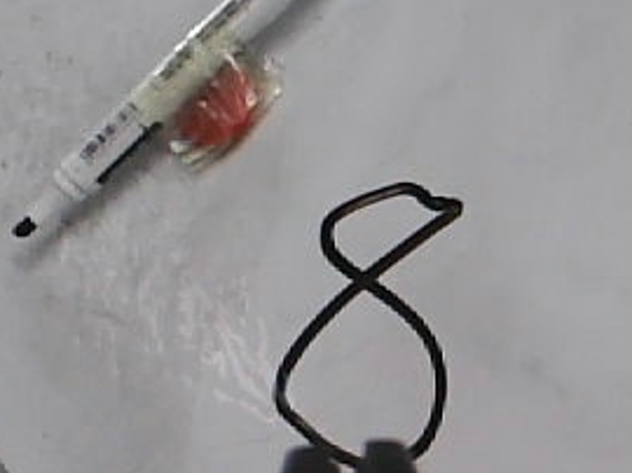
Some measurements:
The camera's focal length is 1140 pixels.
Looking at this photo, is the spot at (83, 29) farther from the camera than the spot at (258, 261)? Answer yes or no.
Yes.
Is it the case that the spot at (50, 104) lies farther from the camera than the spot at (396, 284)? Answer yes or no.
Yes.
Looking at this photo, what's the depth of the spot at (356, 237)? (Unit: inches)
13.5
For this image, determine the depth of the spot at (565, 286). (Unit: inches)
12.3
Range to the spot at (268, 446)? (Unit: inches)
12.9
